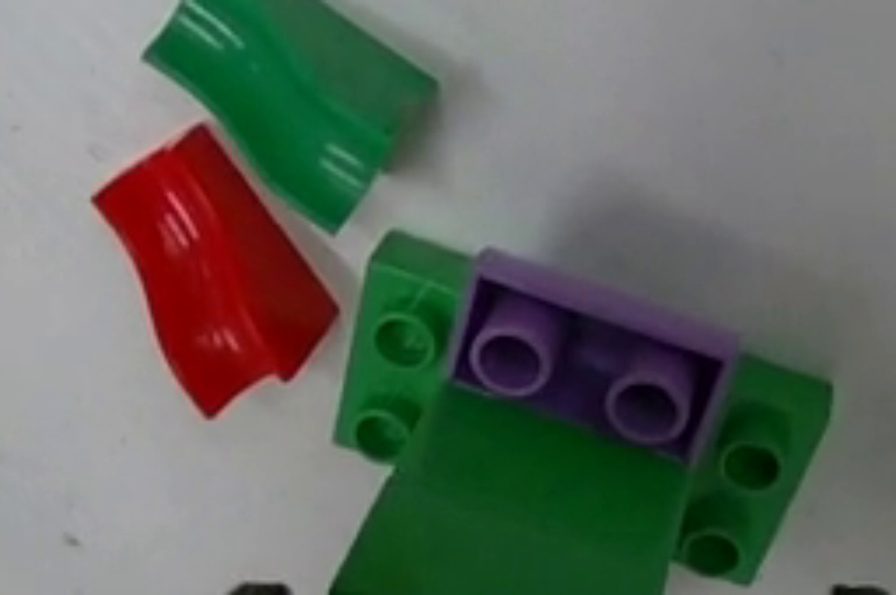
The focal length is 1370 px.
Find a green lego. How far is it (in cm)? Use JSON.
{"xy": [309, 96], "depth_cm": 15.9}
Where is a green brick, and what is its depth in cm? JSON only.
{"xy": [411, 281], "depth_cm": 17.7}
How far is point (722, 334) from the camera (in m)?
0.15
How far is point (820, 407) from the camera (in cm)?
17.7
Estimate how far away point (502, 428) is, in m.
0.16
